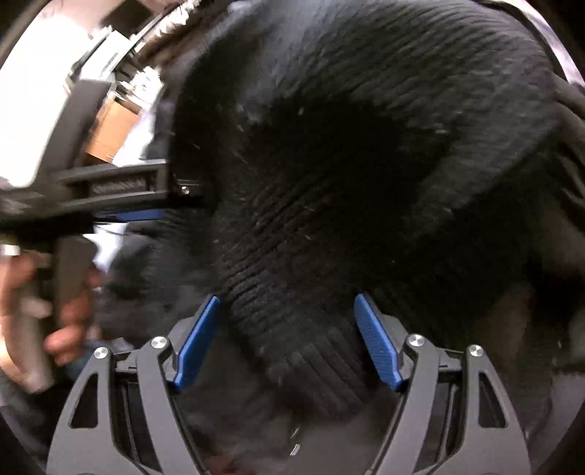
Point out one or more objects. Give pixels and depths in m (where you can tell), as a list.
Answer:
- cardboard-coloured box (110,131): 0.885 m
- sweater (366,145)

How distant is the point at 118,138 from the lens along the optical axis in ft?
3.09
